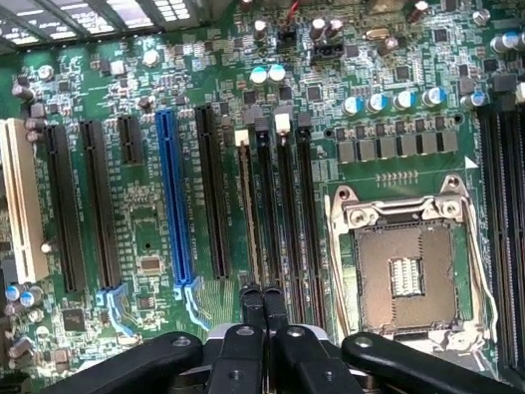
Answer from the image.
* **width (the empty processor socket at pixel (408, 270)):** 4.7 centimetres
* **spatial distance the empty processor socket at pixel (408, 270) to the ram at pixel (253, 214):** 8.7 centimetres
